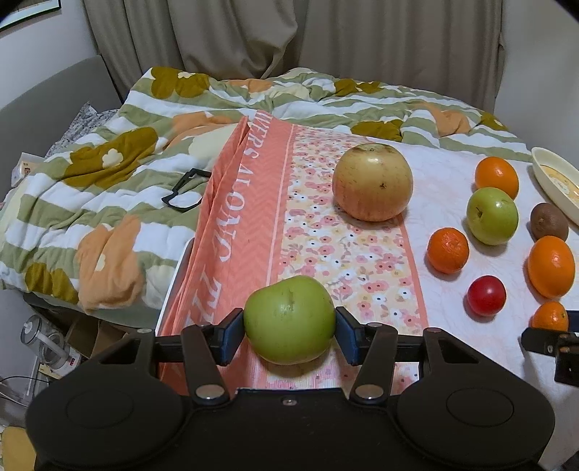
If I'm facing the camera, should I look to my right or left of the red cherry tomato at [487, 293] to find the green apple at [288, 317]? right
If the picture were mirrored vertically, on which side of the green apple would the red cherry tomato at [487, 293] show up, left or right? right
